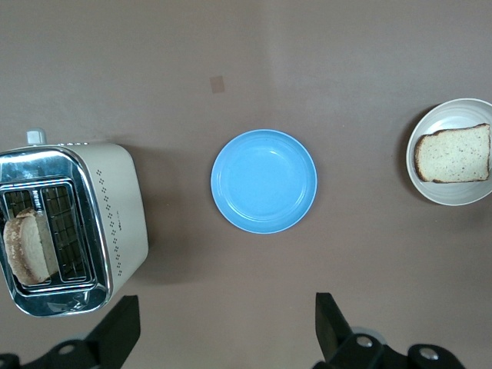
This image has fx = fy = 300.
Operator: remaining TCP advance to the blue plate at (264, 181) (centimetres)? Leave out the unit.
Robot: 41.7
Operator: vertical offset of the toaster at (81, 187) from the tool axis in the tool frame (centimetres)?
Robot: up 4.1
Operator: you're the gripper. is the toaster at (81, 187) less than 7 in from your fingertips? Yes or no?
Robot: No.
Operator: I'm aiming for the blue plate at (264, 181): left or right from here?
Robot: right
